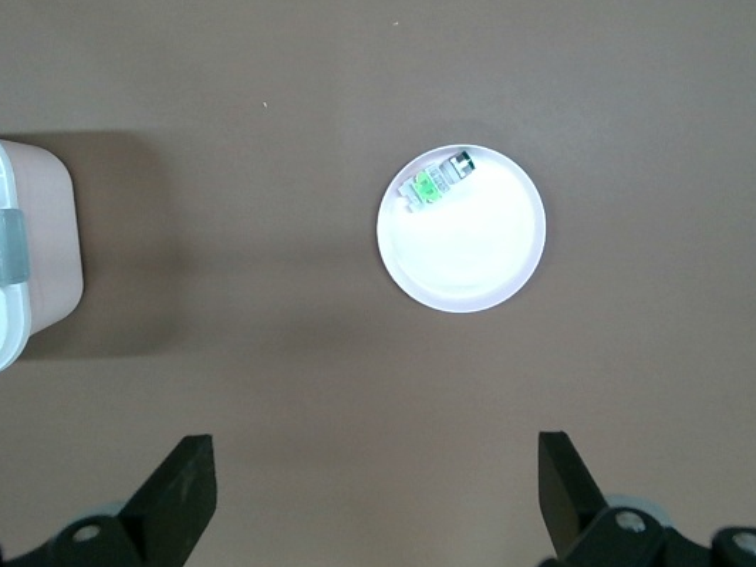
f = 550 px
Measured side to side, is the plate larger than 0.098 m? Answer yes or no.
yes
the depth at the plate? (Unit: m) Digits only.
0.620
